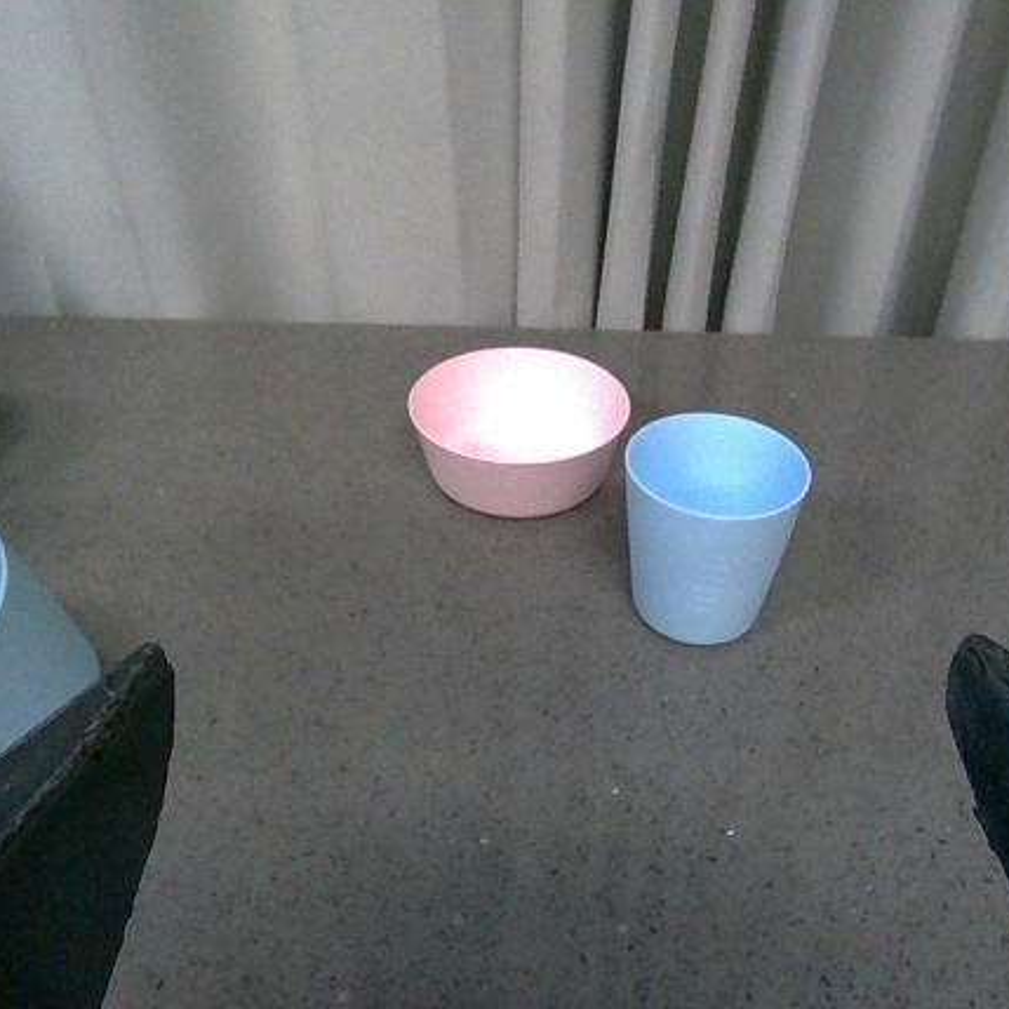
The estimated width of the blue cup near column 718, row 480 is 6.6 cm.
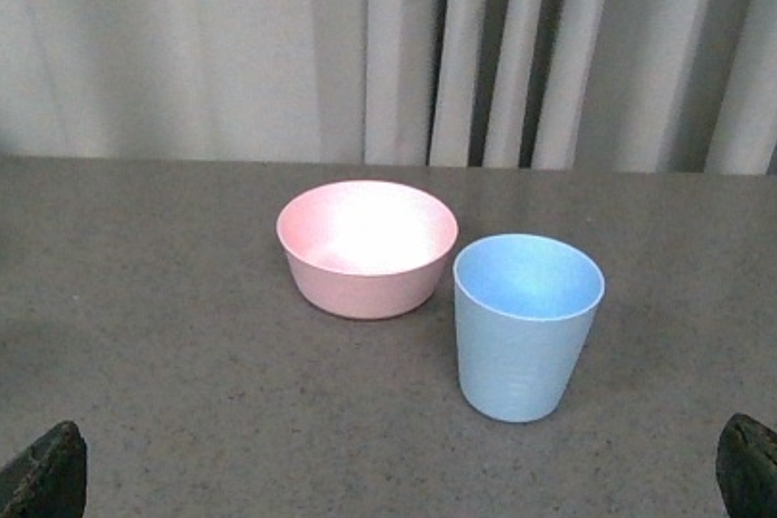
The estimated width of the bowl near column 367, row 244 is 11.1 cm.
